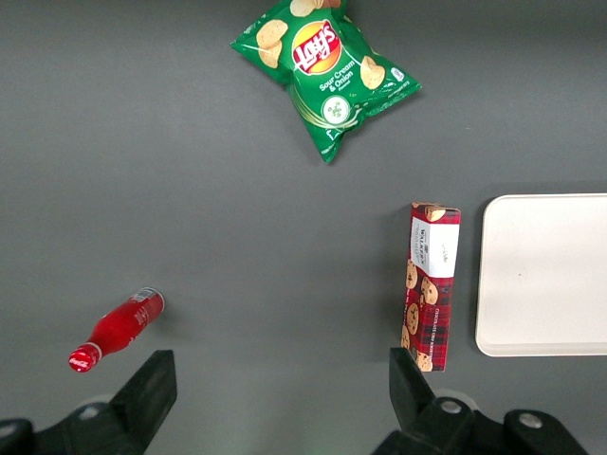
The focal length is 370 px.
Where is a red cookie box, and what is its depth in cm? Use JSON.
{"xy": [434, 223], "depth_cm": 48.4}
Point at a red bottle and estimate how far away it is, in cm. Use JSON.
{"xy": [119, 327], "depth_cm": 47.4}
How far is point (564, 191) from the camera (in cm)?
55.9
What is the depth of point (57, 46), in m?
0.53
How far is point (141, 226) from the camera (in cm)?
57.8
